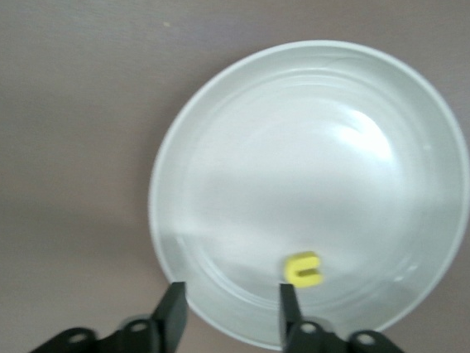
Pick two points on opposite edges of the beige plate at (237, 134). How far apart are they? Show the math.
Physical size: about 20.2 cm
Edges: (149, 222), (469, 161)
Apparent size = sqrt((469 - 149)^2 + (222 - 161)^2) = 326 px
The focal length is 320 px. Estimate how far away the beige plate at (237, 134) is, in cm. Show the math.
Depth = focal length * physical size / apparent size = 320 * 20.2 / 326 = 19.8 cm
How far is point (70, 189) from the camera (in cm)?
21.0
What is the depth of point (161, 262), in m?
0.201
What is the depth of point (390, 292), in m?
0.227
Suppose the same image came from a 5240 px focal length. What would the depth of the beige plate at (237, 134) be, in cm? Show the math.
Depth = focal length * physical size / apparent size = 5240 * 20.2 / 326 = 324.7 cm
